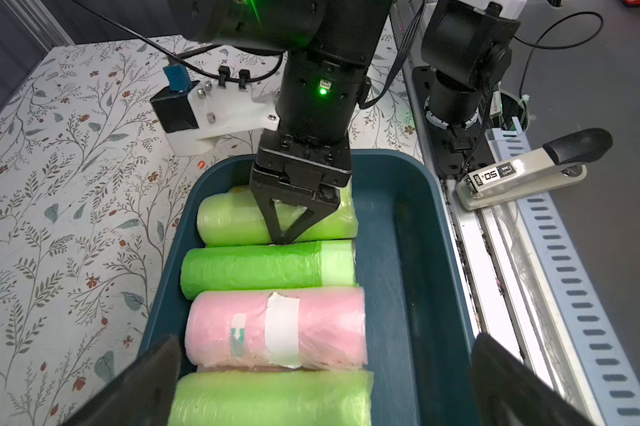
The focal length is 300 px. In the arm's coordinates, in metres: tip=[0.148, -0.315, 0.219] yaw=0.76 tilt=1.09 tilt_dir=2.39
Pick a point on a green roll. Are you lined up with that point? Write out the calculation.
Green roll: at (315, 263)
Going straight down, the gripper lands at: (343, 377)
Offset right in the image ≈ -0.020 m
Offset up in the image ≈ 0.074 m
Image right, in the arm's axes = (cos(yaw), sin(yaw)) = (cos(0.76), sin(0.76)) = (0.725, 0.689)
Image up, in the arm's axes = (-sin(yaw), cos(yaw)) = (-0.689, 0.725)
Move = offset right × image right + offset up × image up = -0.020 × (0.725, 0.689) + 0.074 × (-0.689, 0.725) = (-0.065, 0.040) m
Target = tip + move = (0.148, -0.315) + (-0.065, 0.040) = (0.083, -0.275) m
Distance to move = √((-0.065)² + 0.040²) = 0.076 m
Lined up (within 0.02 m)? 0.076 ≥ 0.02, so no
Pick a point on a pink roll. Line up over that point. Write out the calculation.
Pink roll: at (303, 327)
Going straight down, the gripper lands at: (343, 377)
Offset right in the image ≈ -0.026 m
Offset up in the image ≈ 0.028 m
Image right, in the arm's axes = (cos(yaw), sin(yaw)) = (cos(0.76), sin(0.76)) = (0.725, 0.689)
Image up, in the arm's axes = (-sin(yaw), cos(yaw)) = (-0.689, 0.725)
Move = offset right × image right + offset up × image up = -0.026 × (0.725, 0.689) + 0.028 × (-0.689, 0.725) = (-0.038, 0.002) m
Target = tip + move = (0.148, -0.315) + (-0.038, 0.002) = (0.110, -0.313) m
Distance to move = √((-0.038)² + 0.002²) = 0.038 m
Lined up before moving (within 0.02 m)? 0.038 ≥ 0.02, so no
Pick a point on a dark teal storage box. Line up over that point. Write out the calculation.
Dark teal storage box: at (420, 340)
Going straight down, the gripper lands at: (343, 377)
Offset right in the image ≈ 0.067 m
Offset up in the image ≈ 0.031 m
Image right, in the arm's axes = (cos(yaw), sin(yaw)) = (cos(0.76), sin(0.76)) = (0.725, 0.689)
Image up, in the arm's axes = (-sin(yaw), cos(yaw)) = (-0.689, 0.725)
Move = offset right × image right + offset up × image up = 0.067 × (0.725, 0.689) + 0.031 × (-0.689, 0.725) = (0.027, 0.069) m
Target = tip + move = (0.148, -0.315) + (0.027, 0.069) = (0.175, -0.246) m
Distance to move = √(0.027² + 0.069²) = 0.074 m
Lined up before moving (within 0.02 m)? 0.074 ≥ 0.02, so no
